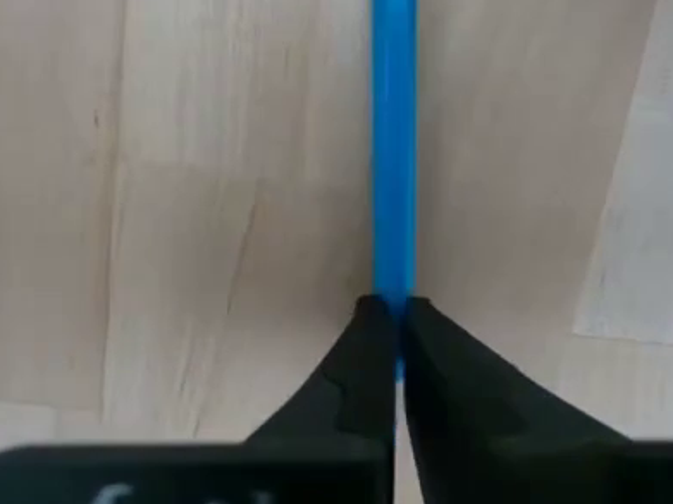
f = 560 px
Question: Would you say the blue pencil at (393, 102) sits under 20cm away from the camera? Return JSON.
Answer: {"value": true}

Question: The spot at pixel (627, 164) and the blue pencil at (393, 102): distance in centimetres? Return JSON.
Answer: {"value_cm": 4.1}

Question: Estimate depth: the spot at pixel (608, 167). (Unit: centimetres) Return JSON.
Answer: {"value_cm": 9.2}

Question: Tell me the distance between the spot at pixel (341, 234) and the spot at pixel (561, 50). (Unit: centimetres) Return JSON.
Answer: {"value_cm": 4.5}

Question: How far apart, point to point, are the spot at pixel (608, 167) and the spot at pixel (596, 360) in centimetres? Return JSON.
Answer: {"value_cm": 3.6}

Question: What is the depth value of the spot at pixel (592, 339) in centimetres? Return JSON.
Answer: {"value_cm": 10.1}

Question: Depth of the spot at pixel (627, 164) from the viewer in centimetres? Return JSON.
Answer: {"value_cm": 9.2}

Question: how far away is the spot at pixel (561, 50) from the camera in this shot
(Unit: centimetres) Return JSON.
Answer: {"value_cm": 8.6}

